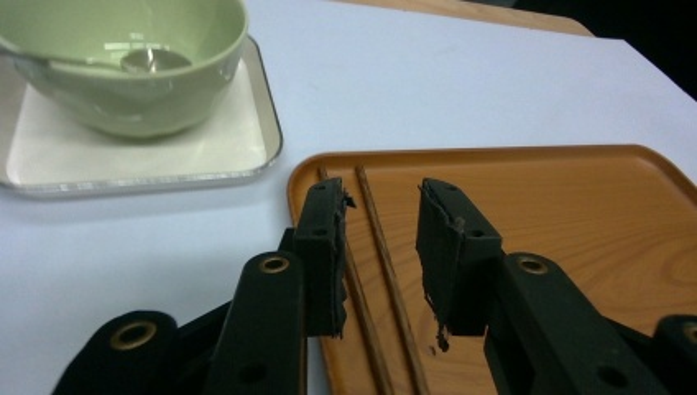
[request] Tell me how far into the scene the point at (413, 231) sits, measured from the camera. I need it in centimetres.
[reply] That's 22.1 centimetres.
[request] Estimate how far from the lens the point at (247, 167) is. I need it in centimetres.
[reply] I'd estimate 22.1 centimetres.
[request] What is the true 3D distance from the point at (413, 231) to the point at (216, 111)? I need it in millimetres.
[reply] Estimated: 154 millimetres.
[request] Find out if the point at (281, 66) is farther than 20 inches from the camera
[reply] no
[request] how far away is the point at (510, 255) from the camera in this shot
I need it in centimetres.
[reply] The camera is 7.3 centimetres from the point at (510, 255).
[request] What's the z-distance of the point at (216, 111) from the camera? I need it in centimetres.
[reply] Roughly 24.1 centimetres.
